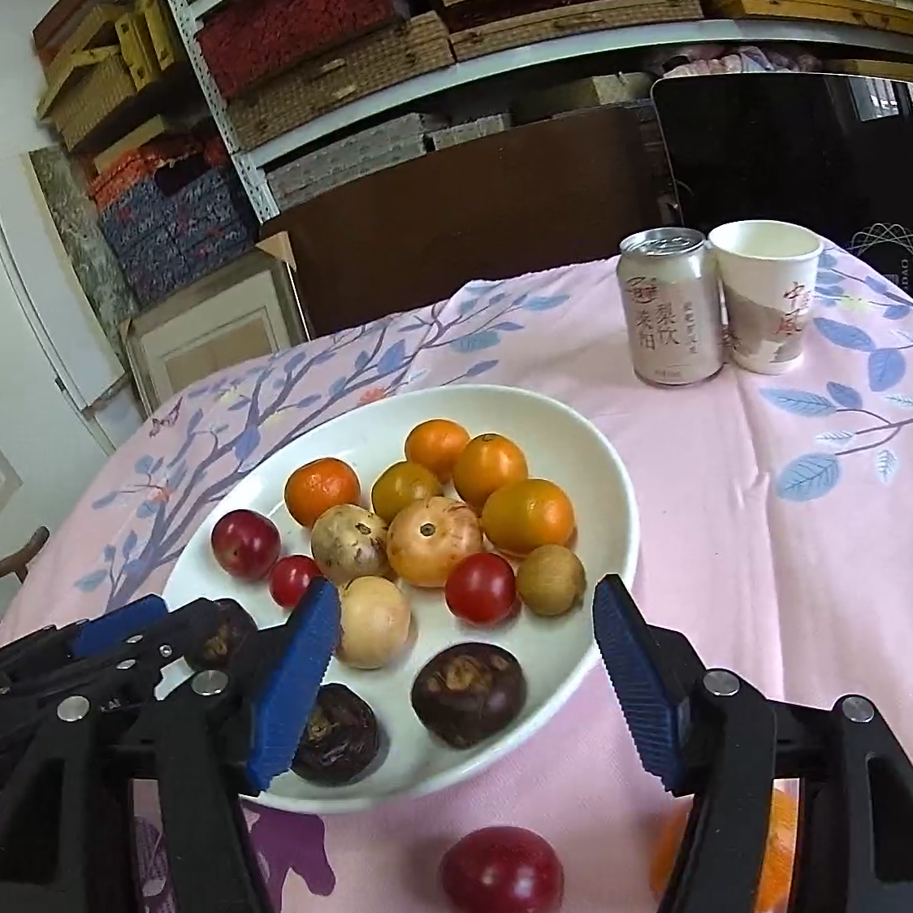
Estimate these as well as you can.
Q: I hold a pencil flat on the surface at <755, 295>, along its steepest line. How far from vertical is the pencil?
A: 7 degrees.
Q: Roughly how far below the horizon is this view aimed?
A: 37 degrees.
